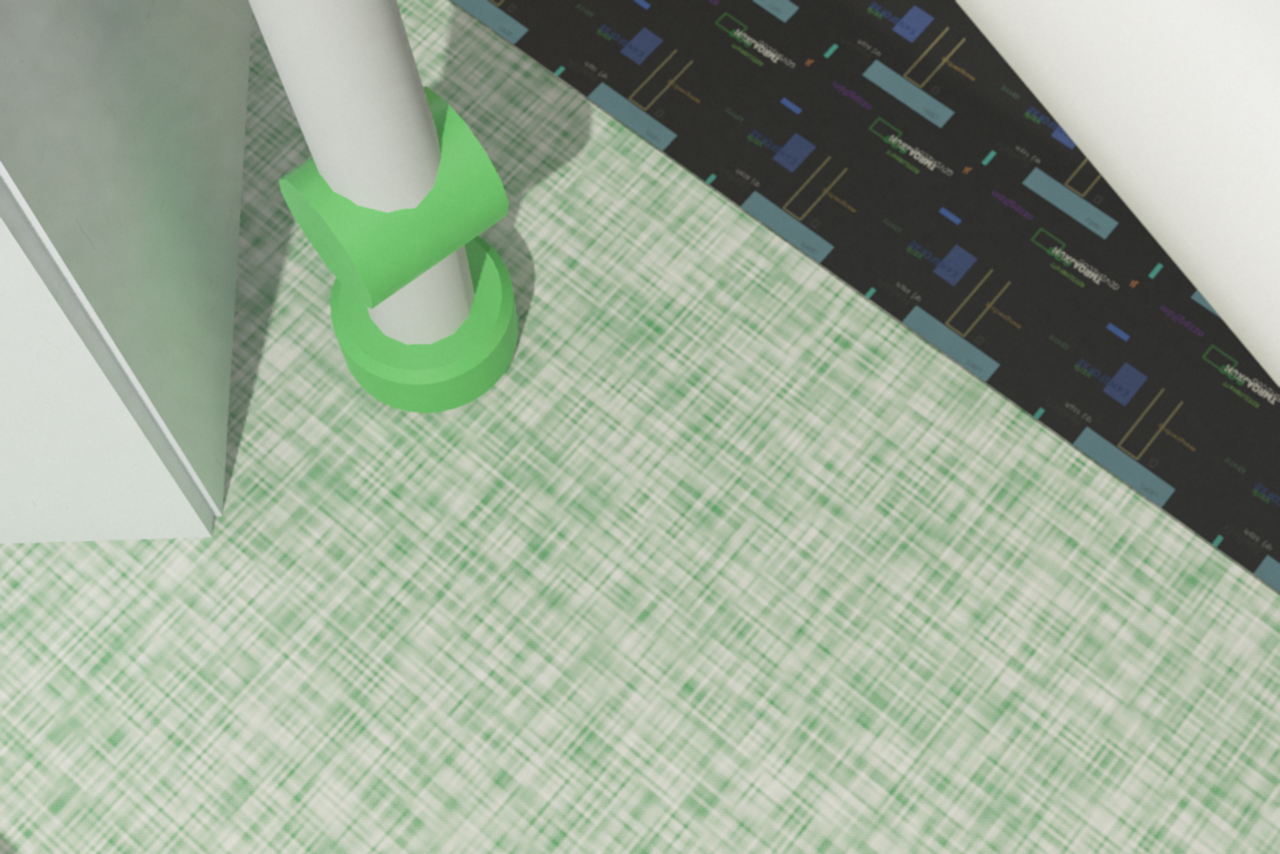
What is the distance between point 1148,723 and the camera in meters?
0.679

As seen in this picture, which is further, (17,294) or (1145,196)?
(17,294)

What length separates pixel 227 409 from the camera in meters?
0.728

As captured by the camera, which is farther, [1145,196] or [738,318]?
[738,318]

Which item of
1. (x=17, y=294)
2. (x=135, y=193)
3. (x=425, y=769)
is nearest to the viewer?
(x=17, y=294)

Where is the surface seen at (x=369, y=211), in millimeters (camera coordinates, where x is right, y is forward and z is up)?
(-88, 612, 70)

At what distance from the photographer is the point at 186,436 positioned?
661 millimetres

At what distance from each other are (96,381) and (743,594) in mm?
250

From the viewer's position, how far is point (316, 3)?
527 millimetres

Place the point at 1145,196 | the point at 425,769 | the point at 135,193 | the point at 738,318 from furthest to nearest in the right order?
the point at 738,318 → the point at 425,769 → the point at 135,193 → the point at 1145,196

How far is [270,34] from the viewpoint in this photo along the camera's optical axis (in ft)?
1.789

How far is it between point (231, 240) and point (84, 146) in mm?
198

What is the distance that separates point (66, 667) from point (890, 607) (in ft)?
0.996

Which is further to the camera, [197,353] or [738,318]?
[738,318]

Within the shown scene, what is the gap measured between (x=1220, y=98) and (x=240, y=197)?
2.020 feet

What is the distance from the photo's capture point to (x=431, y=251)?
2.065ft

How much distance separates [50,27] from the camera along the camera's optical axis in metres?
0.519

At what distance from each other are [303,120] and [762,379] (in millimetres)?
227

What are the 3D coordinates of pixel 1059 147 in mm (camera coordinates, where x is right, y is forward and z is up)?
(327, 1471, 218)

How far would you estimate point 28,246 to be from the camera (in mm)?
505

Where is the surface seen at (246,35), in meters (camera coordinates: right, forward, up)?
(-0.164, 0.787, 0.164)

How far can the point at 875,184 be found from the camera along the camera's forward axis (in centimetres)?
146.0

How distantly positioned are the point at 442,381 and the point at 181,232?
10.9 centimetres
